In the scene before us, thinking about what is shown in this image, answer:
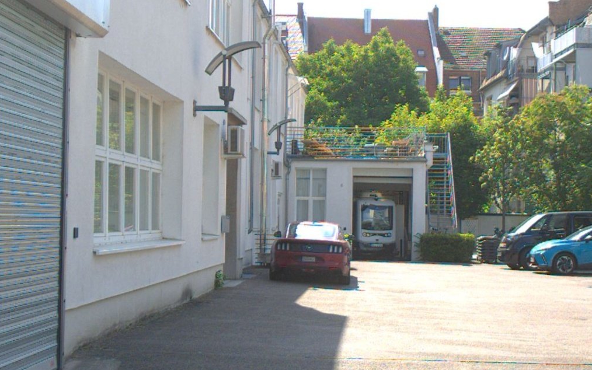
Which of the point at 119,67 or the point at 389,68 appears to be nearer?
the point at 119,67

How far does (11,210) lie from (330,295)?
10475mm

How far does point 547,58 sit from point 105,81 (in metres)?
52.6

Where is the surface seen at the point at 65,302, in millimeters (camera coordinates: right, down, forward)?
(-2260, 1101, 9191)

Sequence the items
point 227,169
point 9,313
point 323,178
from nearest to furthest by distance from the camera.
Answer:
point 9,313 → point 227,169 → point 323,178

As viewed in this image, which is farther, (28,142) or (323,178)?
(323,178)

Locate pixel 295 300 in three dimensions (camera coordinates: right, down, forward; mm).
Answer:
(-6, 1896, 16184)

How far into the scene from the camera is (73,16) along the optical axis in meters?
8.80

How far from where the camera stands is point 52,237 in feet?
28.8

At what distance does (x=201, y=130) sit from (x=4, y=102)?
346 inches

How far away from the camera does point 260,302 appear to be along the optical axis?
1575 centimetres

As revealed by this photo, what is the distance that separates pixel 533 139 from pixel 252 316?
33256 mm

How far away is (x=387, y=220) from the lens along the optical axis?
40.5m

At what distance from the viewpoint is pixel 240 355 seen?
9.61 metres

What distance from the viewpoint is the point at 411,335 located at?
1160cm

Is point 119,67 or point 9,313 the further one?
point 119,67

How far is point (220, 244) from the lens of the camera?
18584mm

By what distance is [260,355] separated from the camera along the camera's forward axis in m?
9.67

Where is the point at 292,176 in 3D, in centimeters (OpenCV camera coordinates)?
(-13, -33, 3865)

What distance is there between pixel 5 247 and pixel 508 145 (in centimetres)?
3845

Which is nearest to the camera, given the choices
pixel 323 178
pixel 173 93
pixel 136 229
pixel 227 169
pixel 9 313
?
pixel 9 313

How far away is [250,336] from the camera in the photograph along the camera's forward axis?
439 inches

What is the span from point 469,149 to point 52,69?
42034mm
